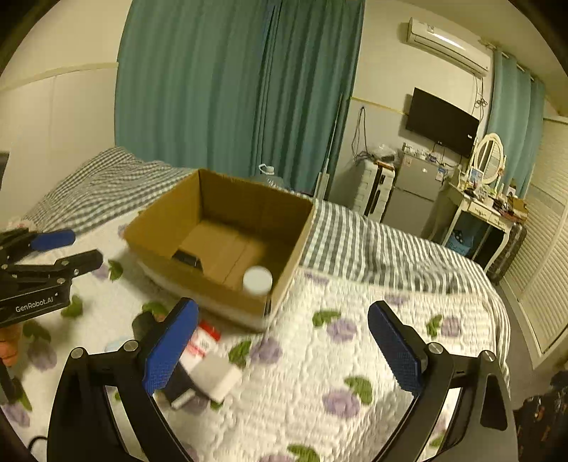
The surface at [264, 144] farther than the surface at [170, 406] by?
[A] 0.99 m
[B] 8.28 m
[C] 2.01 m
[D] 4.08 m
C
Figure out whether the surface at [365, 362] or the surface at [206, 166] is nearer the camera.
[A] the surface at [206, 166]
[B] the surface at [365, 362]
B
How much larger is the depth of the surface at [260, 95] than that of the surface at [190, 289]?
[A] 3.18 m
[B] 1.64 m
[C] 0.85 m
B
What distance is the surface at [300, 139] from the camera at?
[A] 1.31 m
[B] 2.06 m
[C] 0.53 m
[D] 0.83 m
B
